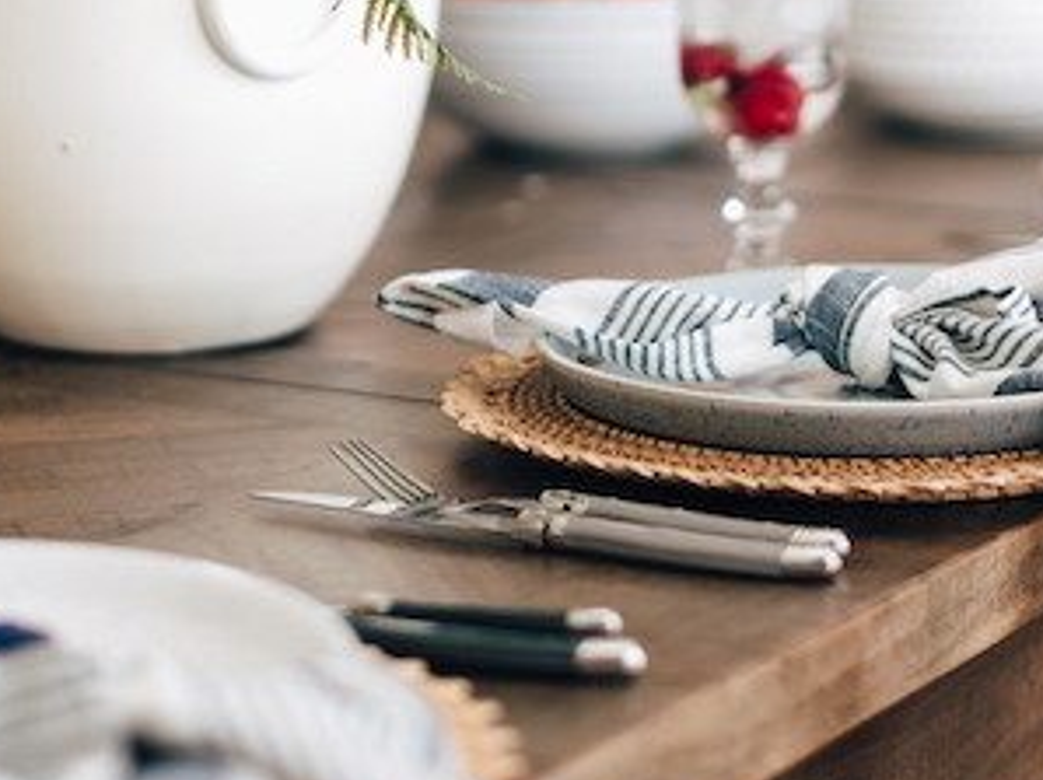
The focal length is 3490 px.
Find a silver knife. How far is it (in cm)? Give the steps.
Location: (589, 536)
Edges: (253, 494), (841, 564)
Apparent size = √((841 - 253)² + (564 - 494)²) = 592 px
Physical size ≈ 21.9 cm
Depth = focal length × physical size / apparent size = 3490 × 21.9 / 592 = 129.1 cm
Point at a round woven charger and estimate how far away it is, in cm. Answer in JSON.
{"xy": [726, 470], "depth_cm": 135.4}
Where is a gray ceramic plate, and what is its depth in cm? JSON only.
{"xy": [806, 407], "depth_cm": 135.9}
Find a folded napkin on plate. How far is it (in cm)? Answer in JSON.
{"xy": [932, 327], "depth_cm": 144.2}
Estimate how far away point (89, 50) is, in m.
1.529
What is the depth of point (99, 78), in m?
1.532
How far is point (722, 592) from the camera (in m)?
1.260
